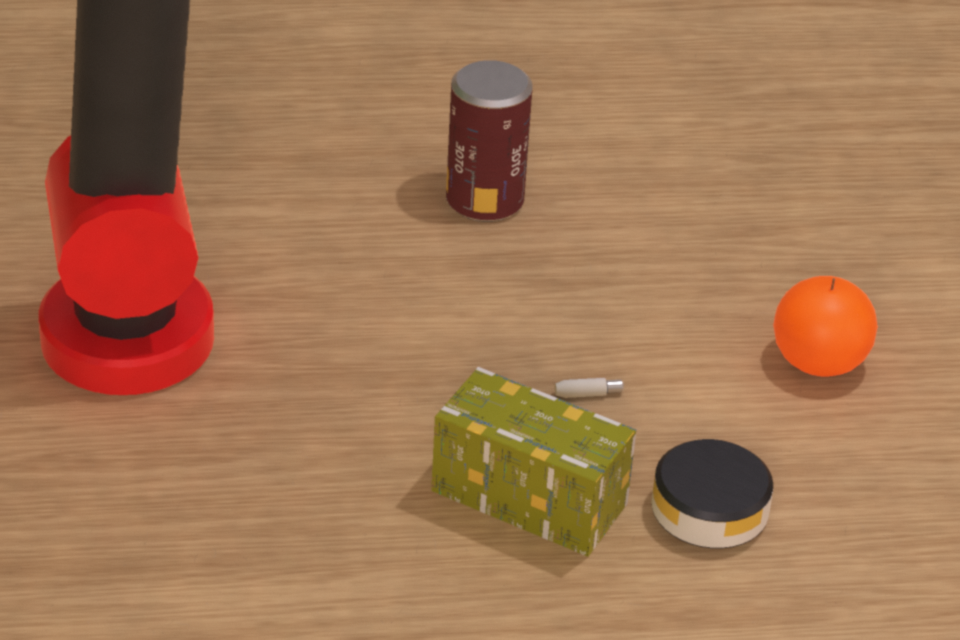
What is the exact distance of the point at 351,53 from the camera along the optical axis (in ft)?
7.000

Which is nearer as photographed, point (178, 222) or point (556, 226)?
point (178, 222)

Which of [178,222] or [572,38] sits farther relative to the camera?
[572,38]

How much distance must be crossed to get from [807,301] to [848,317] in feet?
0.109

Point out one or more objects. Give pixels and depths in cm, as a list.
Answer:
- can (712,493): 165.8 cm

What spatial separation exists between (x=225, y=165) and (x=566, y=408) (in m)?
0.473

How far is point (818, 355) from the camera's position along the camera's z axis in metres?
1.775

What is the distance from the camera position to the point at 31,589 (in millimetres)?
1604

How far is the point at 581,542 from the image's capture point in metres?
1.647

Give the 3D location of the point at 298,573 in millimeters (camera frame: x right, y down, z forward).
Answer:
(-126, 176, 1627)

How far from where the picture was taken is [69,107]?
6.715ft

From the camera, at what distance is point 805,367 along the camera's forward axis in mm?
1791

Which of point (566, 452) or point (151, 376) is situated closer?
point (566, 452)

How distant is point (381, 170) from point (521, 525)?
0.443m

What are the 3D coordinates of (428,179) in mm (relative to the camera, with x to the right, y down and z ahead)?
(-44, -119, 1990)

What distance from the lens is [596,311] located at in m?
1.864

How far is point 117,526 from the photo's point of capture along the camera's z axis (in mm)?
1654

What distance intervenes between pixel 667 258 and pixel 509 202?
0.455ft
